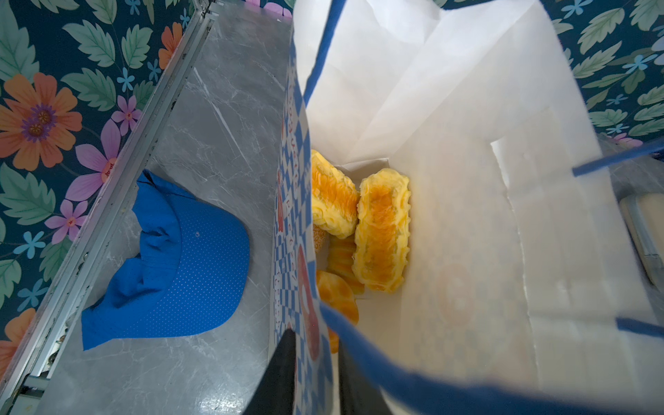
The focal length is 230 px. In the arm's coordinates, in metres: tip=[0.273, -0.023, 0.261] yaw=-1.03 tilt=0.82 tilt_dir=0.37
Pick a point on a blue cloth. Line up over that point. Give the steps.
Blue cloth: at (174, 293)
Spot straight below the gripper: (318, 343)
Offset right in the image ~ -0.138 m
Offset up in the image ~ 0.023 m
Image right, in the arm's axes = (cos(yaw), sin(yaw)) = (cos(-1.03), sin(-1.03)) = (0.515, -0.857)
Image up, in the arm's axes = (-sin(yaw), cos(yaw)) = (0.857, 0.515)
Move = offset right * image right + offset up * image up = -0.138 * (0.515, -0.857) + 0.023 * (0.857, 0.515) = (-0.051, 0.130) m
New position = tip + move = (0.273, -0.023) + (-0.051, 0.130) = (0.222, 0.107) m
Distance to move = sqrt((-0.051)**2 + 0.130**2) = 0.140 m
Lined up to begin with (within 0.02 m)? 0.140 >= 0.02, so no
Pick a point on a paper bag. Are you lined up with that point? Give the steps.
Paper bag: at (439, 94)
Spot straight below the gripper: (318, 343)
Offset right in the image ~ 0.098 m
Offset up in the image ~ 0.152 m
Image right, in the arm's axes = (cos(yaw), sin(yaw)) = (cos(-1.03), sin(-1.03)) = (0.515, -0.857)
Image up, in the arm's axes = (-sin(yaw), cos(yaw)) = (0.857, 0.515)
Move = offset right * image right + offset up * image up = 0.098 * (0.515, -0.857) + 0.152 * (0.857, 0.515) = (0.181, -0.006) m
New position = tip + move = (0.273, -0.023) + (0.181, -0.006) = (0.454, -0.029) m
Distance to move = sqrt(0.181**2 + (-0.006)**2) = 0.181 m
Lined up (within 0.02 m)? 0.181 >= 0.02, so no
